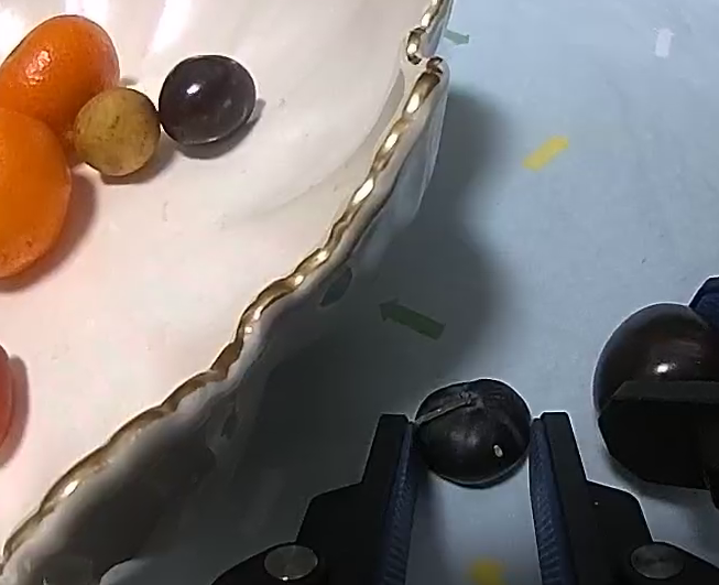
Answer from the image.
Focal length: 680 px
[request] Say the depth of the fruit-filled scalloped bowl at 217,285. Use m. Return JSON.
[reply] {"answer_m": 0.156}
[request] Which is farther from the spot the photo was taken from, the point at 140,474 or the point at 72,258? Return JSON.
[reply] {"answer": "point at 72,258"}
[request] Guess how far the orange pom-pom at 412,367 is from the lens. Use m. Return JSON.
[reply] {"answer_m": null}
